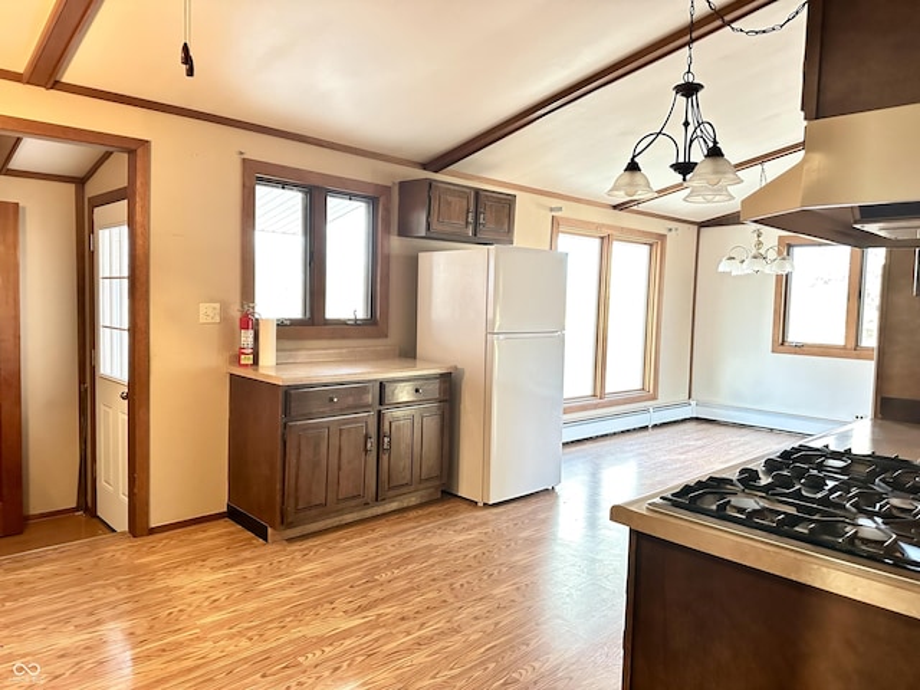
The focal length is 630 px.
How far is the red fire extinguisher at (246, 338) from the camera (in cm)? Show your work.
Edges: (247, 304), (246, 366)
Actual span ≈ 35.8 cm
Apparent span = √((247 − 246)² + (366 − 304)²) = 62 px
Distance = focal length × actual span ÷ apparent span = 630 × 35.8 ÷ 62 = 363.8 cm
